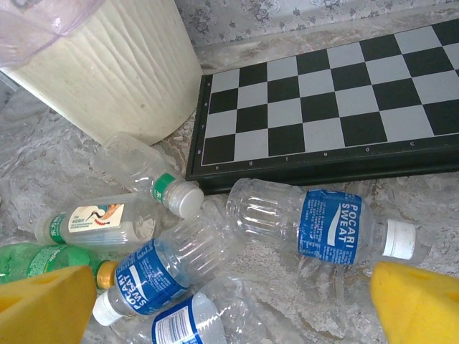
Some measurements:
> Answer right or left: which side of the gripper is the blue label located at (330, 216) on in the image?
right
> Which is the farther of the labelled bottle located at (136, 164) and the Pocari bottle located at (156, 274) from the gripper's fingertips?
labelled bottle
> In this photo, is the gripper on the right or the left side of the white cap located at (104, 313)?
right
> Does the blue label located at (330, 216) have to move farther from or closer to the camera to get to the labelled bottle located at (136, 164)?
farther
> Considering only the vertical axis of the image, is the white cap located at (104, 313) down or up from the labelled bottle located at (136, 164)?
down
